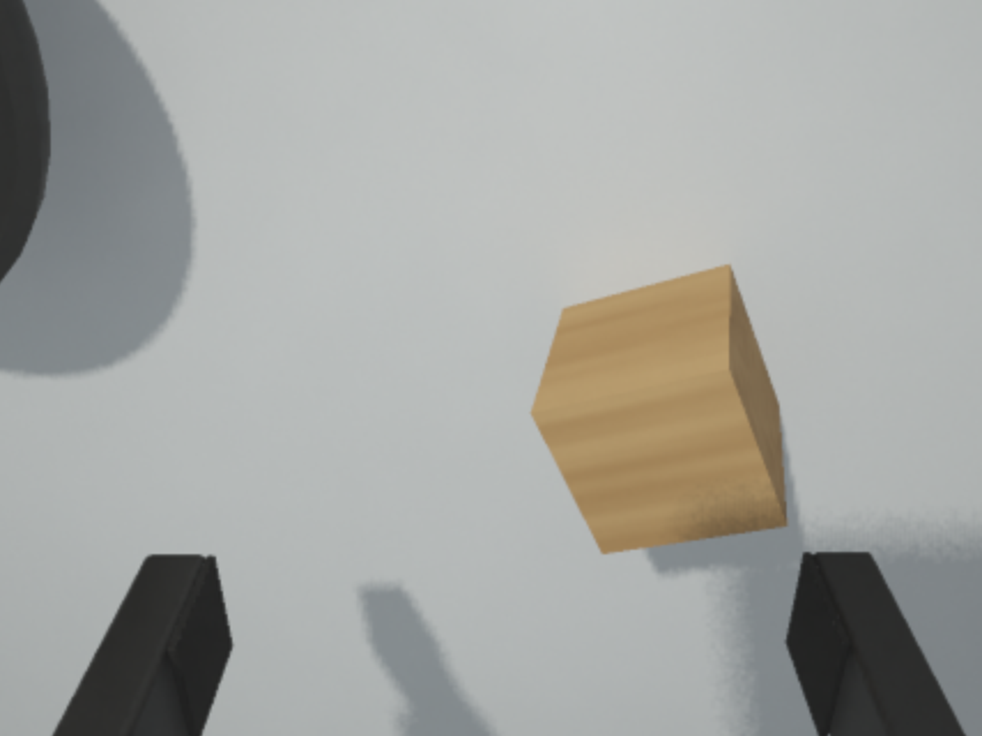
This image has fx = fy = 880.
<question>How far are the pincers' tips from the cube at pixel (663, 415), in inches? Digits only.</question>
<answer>1.4</answer>
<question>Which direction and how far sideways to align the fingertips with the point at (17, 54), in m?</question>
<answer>left: 0.054</answer>
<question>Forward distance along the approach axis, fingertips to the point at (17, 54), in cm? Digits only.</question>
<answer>1.6</answer>
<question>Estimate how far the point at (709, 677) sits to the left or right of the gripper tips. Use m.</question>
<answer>right: 0.036</answer>
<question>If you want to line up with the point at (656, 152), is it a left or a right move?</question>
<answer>right</answer>
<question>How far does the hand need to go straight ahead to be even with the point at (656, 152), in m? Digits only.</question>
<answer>0.021</answer>
